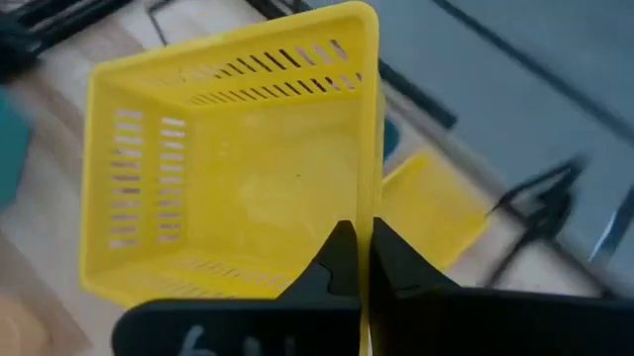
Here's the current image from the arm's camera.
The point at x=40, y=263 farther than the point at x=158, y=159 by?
206 mm
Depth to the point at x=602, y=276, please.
446 mm
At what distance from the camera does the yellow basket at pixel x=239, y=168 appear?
191 mm
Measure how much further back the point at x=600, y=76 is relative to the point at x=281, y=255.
1484 mm
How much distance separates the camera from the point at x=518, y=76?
1647 mm
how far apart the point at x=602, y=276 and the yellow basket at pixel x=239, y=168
533 mm
